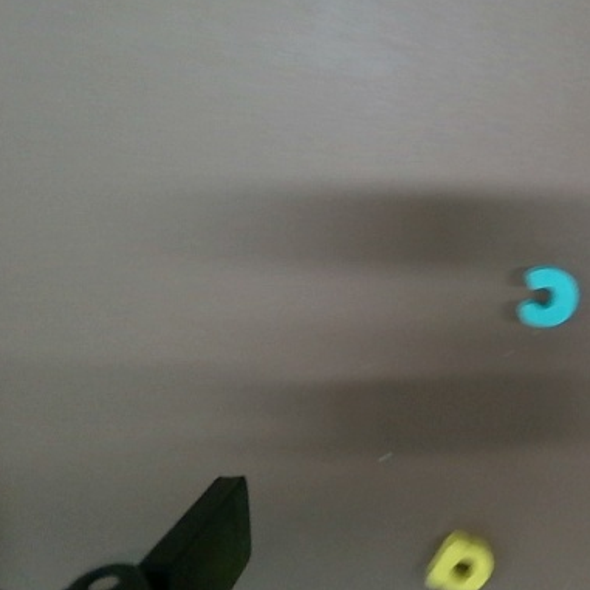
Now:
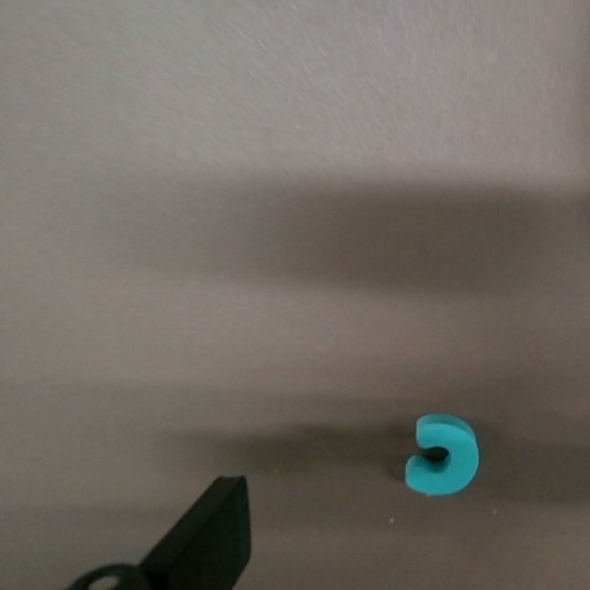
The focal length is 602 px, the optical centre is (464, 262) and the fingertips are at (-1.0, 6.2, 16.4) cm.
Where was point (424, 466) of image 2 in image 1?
[534, 304]
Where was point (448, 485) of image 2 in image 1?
[553, 316]
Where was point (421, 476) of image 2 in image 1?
[533, 310]
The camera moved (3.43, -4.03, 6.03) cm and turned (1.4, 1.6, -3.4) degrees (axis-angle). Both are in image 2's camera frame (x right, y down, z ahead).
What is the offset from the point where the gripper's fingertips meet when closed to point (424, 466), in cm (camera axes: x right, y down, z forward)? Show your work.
In image 1: (534, 304)
Lens distortion: small
Without the rotation = (534, 304) rotated by (-1.4, -1.6, 3.4) degrees = (514, 322)
Shift in y = 322 - 466 = -144 px
Pixels from centre = 322 - 262 = 60 px
Depth = (focal length × move down - pixels from centre × move ahead) / shift = (602 × (-4.03) - 60 × 6.03) / (-144) = (-2426.06 - 361.8) / (-144) = -2787.86 / (-144) = 19.4 cm
Right of the camera = (x - centre x) × depth / focal length = (424 - 464) × 19.4 / 602 = -1.3 cm
Down from the camera = (y - centre y) × depth / focal length = (466 - 262) × 19.4 / 602 = 6.6 cm
From the fingertips = (right, down, depth) - fingertips = (-1.3, 6.6, 19.4) - (-1.0, 6.2, 16.4) = (-0.3, 0.4, 3.0) cm
Is that point where the fingertips would close? no
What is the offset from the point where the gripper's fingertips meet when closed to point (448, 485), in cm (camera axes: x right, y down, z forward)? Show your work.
In image 1: (553, 316)
Lens distortion: small
Without the rotation = (553, 316) rotated by (-1.4, -1.6, 3.4) degrees = (532, 335)
Shift in y = 335 - 485 = -150 px
Pixels from centre = 335 - 262 = 73 px
Depth = (focal length × move down - pixels from centre × move ahead) / shift = (602 × (-4.03) - 73 × 6.03) / (-150) = (-2426.06 - 440.19) / (-150) = -2866.25 / (-150) = 19.1 cm
Right of the camera = (x - centre x) × depth / focal length = (448 - 464) × 19.1 / 602 = -0.5 cm
Down from the camera = (y - centre y) × depth / focal length = (485 - 262) × 19.1 / 602 = 7.1 cm
From the fingertips = (right, down, depth) - fingertips = (-0.5, 7.1, 19.1) - (-1.0, 6.2, 16.4) = (0.5, 0.9, 2.7) cm
Is that point where the fingertips would close? no
